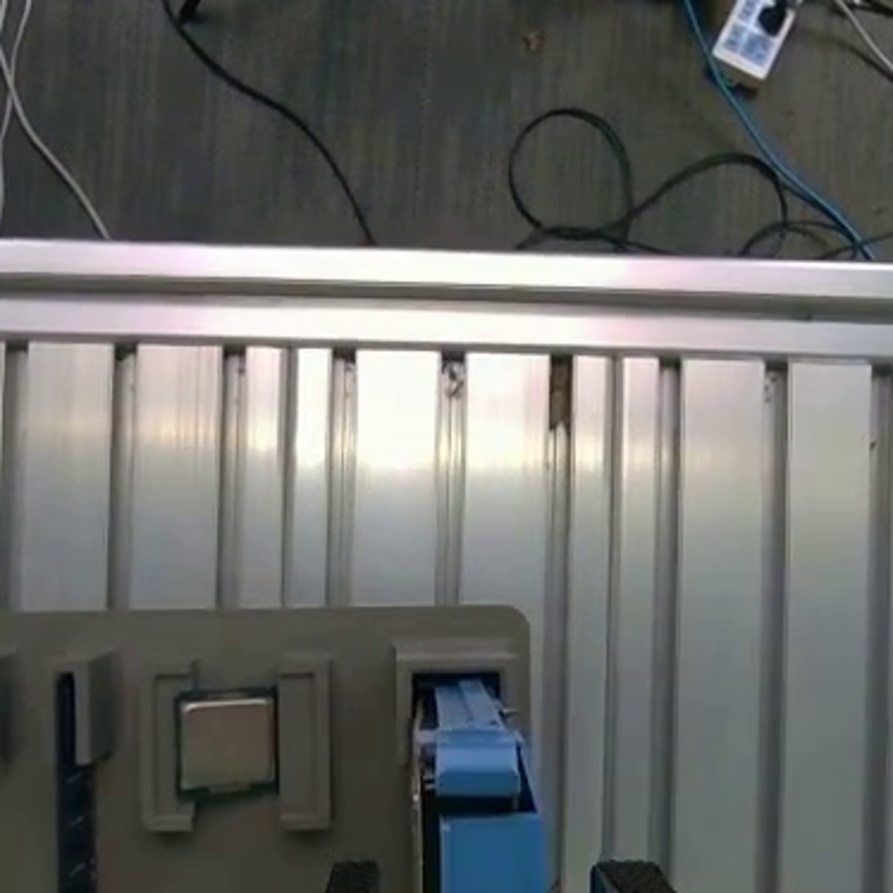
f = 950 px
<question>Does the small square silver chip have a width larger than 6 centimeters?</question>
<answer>No.</answer>
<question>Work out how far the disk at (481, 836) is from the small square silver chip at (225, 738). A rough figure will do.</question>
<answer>16 centimeters.</answer>
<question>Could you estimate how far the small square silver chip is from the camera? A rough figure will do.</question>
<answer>33 centimeters.</answer>
